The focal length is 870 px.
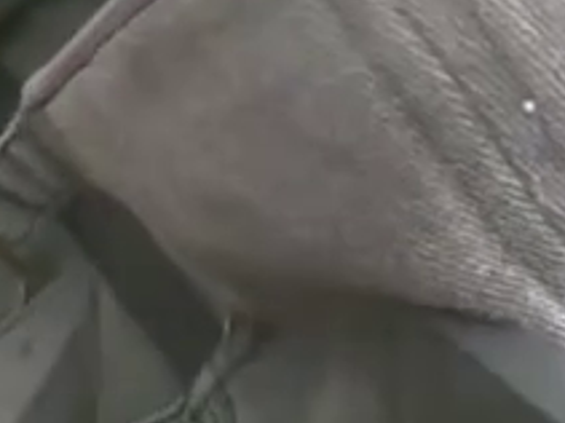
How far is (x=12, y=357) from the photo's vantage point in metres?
0.077

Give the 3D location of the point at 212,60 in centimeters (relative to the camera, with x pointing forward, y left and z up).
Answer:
(8.5, 0.7, 1.5)

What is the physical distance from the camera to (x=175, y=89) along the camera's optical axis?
87 millimetres

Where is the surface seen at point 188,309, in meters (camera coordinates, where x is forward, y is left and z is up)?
(0.103, 0.011, -0.011)

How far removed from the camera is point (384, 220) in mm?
85

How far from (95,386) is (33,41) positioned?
0.212ft

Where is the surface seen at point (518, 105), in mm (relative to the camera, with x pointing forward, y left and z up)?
(85, -22, 10)

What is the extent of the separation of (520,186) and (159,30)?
37mm

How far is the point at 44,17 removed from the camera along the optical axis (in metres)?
0.134

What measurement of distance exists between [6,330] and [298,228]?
0.031 meters

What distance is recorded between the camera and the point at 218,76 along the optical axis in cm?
8.6

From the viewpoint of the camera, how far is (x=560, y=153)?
3.44 inches

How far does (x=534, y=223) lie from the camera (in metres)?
0.086

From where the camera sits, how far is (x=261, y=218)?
0.089 m

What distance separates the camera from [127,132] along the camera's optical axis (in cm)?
9.0

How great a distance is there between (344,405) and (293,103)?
0.117ft

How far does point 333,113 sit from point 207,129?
0.043 feet
